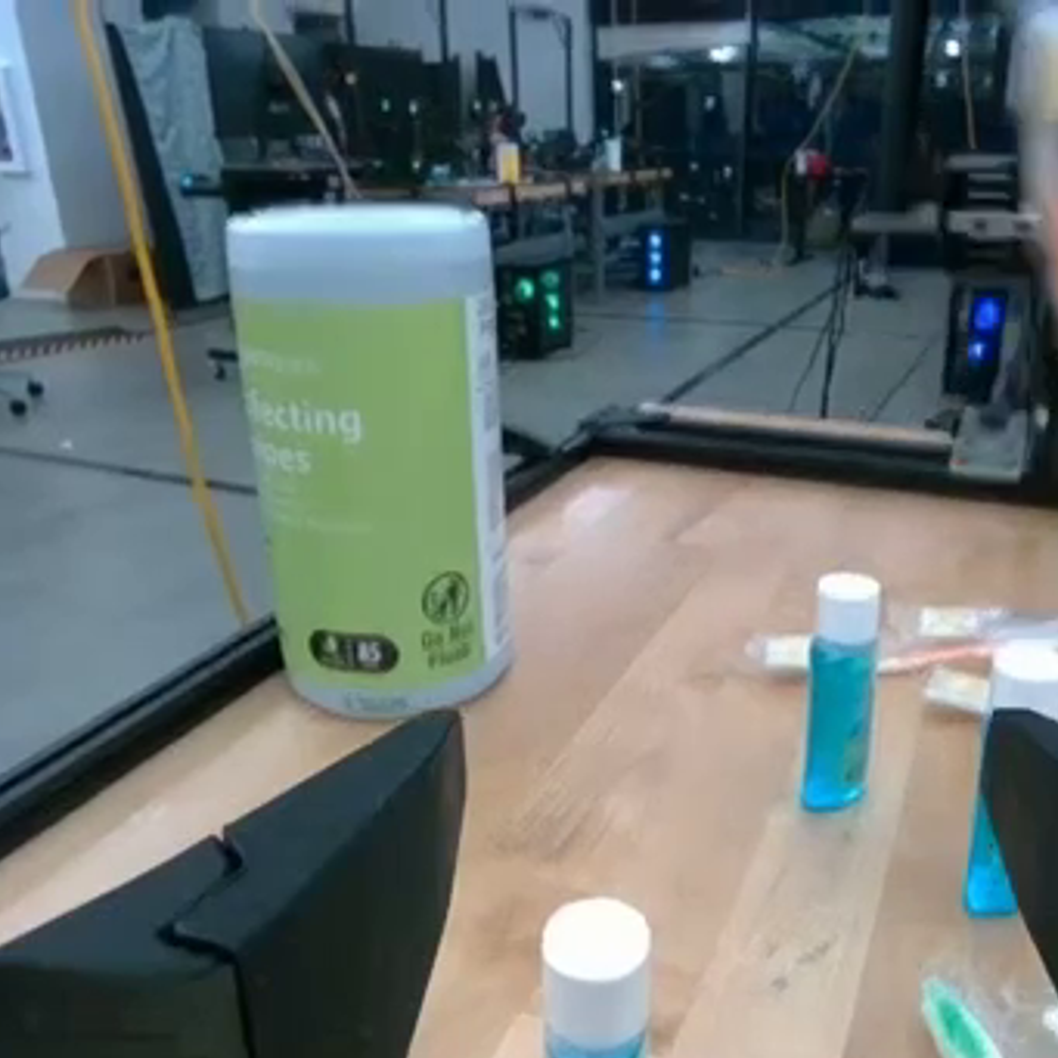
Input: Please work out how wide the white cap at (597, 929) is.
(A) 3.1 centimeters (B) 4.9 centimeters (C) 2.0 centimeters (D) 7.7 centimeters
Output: C
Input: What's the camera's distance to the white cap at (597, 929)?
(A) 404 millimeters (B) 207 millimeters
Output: B
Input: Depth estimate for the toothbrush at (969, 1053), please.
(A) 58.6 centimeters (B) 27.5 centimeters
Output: B
